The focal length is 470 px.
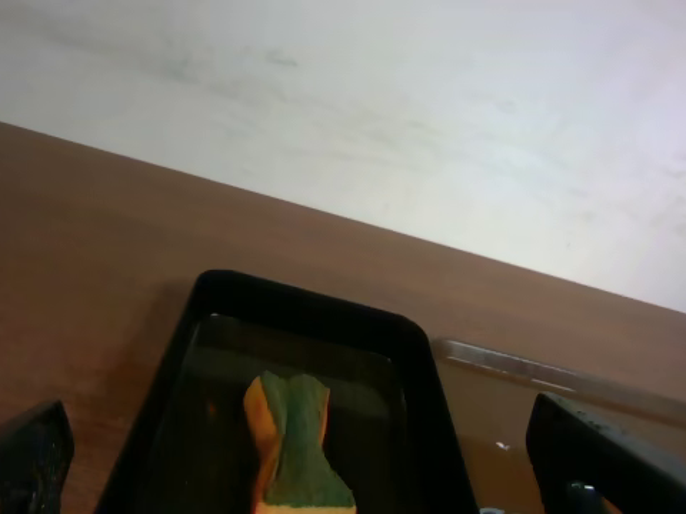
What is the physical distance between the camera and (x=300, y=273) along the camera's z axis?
47.8 cm

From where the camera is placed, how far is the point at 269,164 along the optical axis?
613mm

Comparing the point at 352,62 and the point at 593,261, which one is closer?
the point at 352,62

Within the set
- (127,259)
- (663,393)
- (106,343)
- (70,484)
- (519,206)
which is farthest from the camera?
(519,206)

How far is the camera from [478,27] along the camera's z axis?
0.548 meters

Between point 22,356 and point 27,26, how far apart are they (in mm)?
452

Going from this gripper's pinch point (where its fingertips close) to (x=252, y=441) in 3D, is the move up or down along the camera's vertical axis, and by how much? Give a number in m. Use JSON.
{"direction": "down", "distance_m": 0.081}

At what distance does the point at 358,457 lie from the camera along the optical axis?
0.302 metres

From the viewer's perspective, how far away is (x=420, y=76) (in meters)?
0.570

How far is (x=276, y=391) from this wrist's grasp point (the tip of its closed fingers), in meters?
0.203

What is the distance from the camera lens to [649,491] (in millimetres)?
67

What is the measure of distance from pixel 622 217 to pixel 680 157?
0.097 metres

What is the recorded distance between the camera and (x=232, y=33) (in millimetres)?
536

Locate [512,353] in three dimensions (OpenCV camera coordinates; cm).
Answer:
(17.0, 9.8, 48.3)

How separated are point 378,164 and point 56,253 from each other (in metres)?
0.398

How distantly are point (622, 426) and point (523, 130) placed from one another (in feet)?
1.173

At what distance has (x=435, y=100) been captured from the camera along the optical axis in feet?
1.918

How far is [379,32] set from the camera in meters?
0.544

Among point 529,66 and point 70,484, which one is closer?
point 70,484

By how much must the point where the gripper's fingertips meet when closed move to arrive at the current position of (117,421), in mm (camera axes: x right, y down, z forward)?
(-124, 64, 168)

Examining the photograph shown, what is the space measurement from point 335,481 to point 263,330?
149 millimetres

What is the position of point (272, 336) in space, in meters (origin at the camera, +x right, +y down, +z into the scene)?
(-0.058, 0.065, 0.375)

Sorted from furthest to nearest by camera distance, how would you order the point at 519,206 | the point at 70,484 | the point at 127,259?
1. the point at 519,206
2. the point at 127,259
3. the point at 70,484

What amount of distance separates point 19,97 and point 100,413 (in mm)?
497

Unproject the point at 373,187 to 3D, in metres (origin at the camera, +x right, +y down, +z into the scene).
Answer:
(0.040, -0.094, 0.635)

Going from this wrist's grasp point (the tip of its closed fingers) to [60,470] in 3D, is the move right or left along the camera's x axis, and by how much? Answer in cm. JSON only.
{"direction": "left", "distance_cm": 4.6}

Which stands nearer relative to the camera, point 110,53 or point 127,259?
point 127,259
